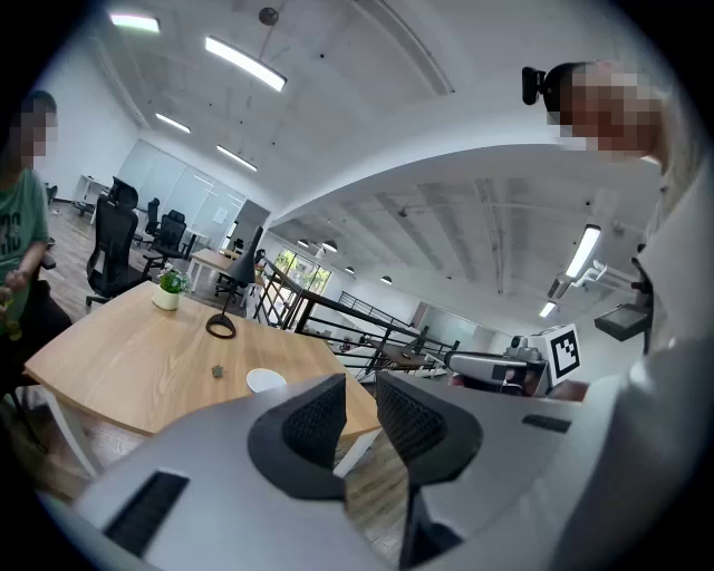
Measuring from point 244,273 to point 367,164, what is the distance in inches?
64.61

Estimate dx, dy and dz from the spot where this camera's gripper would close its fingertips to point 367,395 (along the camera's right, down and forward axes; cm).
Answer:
(4.2, 50.7, 66.6)

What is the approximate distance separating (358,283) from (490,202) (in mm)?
4777

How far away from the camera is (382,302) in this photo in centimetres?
610.9

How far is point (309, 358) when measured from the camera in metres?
0.88

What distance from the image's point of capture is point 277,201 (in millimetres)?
4837

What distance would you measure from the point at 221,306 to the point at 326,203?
2.38m

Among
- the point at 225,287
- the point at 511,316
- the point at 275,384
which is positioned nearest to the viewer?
the point at 275,384

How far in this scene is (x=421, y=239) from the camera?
169.38 inches

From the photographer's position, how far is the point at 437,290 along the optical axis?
219.75 inches

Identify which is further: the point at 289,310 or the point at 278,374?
the point at 289,310

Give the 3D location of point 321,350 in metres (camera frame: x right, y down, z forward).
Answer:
(-0.238, 0.426, 1.060)

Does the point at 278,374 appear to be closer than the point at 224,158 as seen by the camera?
Yes

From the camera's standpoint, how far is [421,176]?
1024 mm

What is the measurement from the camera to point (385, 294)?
6.15 metres

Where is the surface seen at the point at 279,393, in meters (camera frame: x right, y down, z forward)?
(-0.040, 0.055, 0.074)

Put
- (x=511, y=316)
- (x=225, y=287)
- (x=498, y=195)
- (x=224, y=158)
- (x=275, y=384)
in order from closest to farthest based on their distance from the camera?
(x=275, y=384)
(x=498, y=195)
(x=225, y=287)
(x=224, y=158)
(x=511, y=316)

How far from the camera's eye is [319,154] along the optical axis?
3.05 metres

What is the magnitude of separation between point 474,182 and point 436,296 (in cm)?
424.7

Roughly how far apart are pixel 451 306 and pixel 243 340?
5.88 m

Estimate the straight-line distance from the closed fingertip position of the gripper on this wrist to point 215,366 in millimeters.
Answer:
584

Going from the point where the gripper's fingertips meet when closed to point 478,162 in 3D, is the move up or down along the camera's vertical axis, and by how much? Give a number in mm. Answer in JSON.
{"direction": "up", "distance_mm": 732}

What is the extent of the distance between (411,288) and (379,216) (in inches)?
112.72

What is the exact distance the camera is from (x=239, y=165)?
3700mm

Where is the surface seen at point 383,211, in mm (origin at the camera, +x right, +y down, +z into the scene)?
(638, -1904, 4015)

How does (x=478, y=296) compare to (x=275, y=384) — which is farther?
(x=478, y=296)

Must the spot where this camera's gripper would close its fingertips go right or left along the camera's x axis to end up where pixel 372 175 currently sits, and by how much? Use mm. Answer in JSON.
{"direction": "right", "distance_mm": 113}
